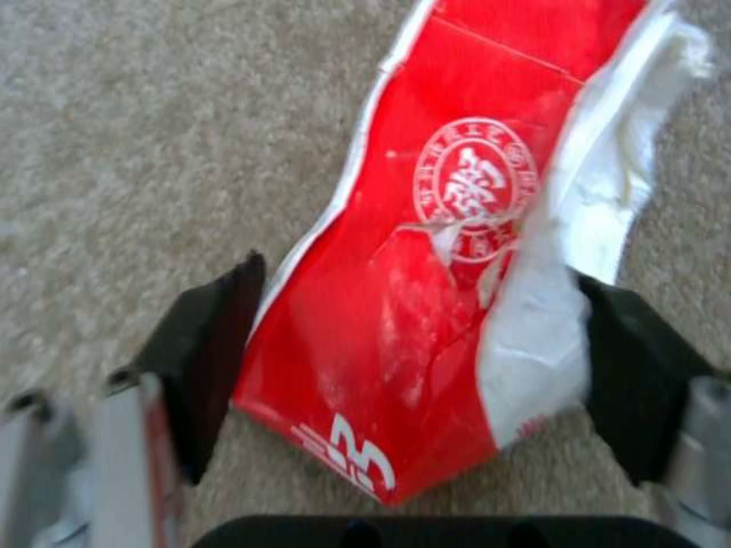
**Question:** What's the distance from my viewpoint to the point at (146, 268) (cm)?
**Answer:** I'd estimate 13.5 centimeters.

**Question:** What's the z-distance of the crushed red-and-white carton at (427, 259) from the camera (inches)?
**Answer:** About 4.2 inches from the camera.

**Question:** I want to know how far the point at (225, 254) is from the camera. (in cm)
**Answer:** The depth is 13.7 centimeters.

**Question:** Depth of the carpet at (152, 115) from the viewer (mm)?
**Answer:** It's about 155 millimeters away.

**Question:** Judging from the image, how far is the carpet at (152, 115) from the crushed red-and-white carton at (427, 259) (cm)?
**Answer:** Best guess: 12.7 centimeters.

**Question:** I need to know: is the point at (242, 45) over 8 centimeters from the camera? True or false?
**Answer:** true

